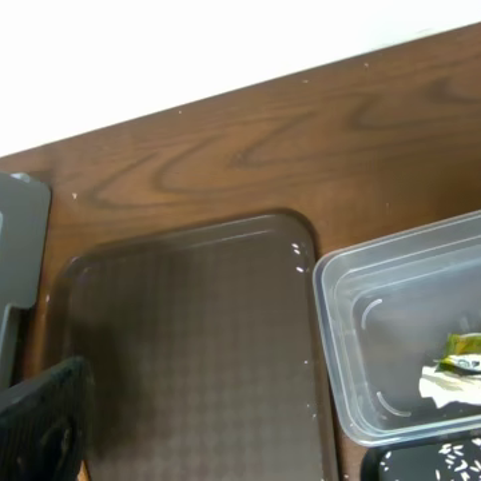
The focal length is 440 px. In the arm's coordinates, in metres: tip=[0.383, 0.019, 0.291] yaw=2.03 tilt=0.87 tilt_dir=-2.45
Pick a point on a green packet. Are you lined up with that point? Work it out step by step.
Green packet: at (462, 342)
Spot straight below the gripper: (398, 421)
Offset right in the image ≈ 0.056 m
Offset up in the image ≈ 0.056 m
Image right, in the arm's axes = (cos(yaw), sin(yaw)) = (cos(2.03), sin(2.03)) = (-0.443, 0.896)
Image up, in the arm's axes = (-sin(yaw), cos(yaw)) = (-0.896, -0.443)
Move = offset right · image right + offset up · image up = 0.056 · (-0.443, 0.896) + 0.056 · (-0.896, -0.443) = (-0.075, 0.025) m
Target = tip + move = (0.383, 0.019) + (-0.075, 0.025) = (0.308, 0.044) m
Length of the move = √((-0.075)² + 0.025²) = 0.079 m
Lined up (within 0.02 m)? 0.079 ≥ 0.02, so no
